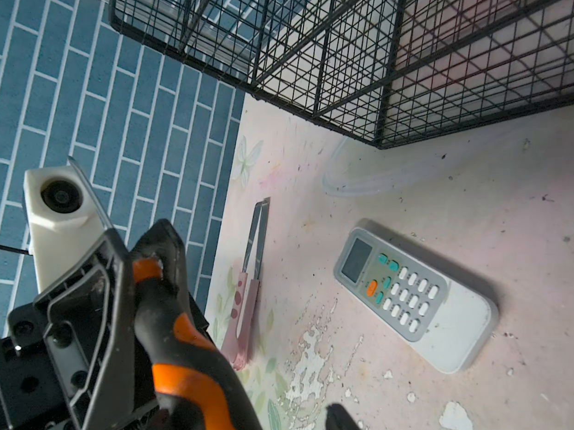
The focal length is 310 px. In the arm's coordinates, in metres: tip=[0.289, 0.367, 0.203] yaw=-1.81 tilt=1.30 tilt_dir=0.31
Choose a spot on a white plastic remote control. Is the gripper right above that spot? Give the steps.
White plastic remote control: pixel (445, 319)
Going straight down, the gripper lands at: (242, 421)
Offset right in the image ≈ -0.026 m (measured parallel to the ground, though from here the point appears right of the landing spot)
Offset up in the image ≈ 0.056 m
Image right, in the arm's axes = (cos(yaw), sin(yaw)) = (cos(-1.81), sin(-1.81)) = (-0.237, -0.972)
Image up, in the arm's axes = (-sin(yaw), cos(yaw)) = (0.972, -0.237)
Move = offset right · image right + offset up · image up = -0.026 · (-0.237, -0.972) + 0.056 · (0.972, -0.237) = (0.061, 0.012) m
New position = tip + move = (0.289, 0.367) + (0.061, 0.012) = (0.350, 0.379) m
Length of the move = √(0.061² + 0.012²) = 0.062 m
Lined up (within 0.02 m)? 0.062 ≥ 0.02, so no
